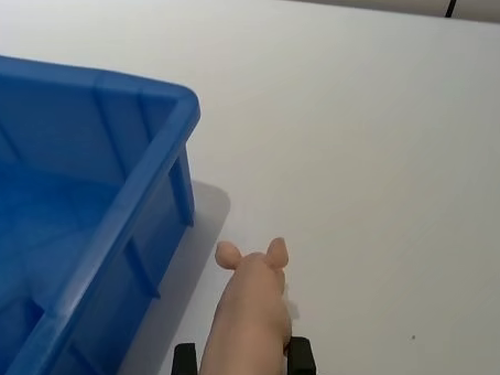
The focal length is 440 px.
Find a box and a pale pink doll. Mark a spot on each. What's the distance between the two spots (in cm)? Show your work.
Box: pixel (45, 203), depth ≈ 25.4 cm
Pale pink doll: pixel (248, 335), depth ≈ 15.6 cm
Difference in the image plane ≈ 12.8 cm
Depth difference = 25.4 − 15.6 = 9.8 cm
Distance = √(difference in the image plane² + depth difference²) = √(12.8² + 9.8²) = 16.1 cm
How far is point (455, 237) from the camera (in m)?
0.230
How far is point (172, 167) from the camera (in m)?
0.199
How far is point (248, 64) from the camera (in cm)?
33.3
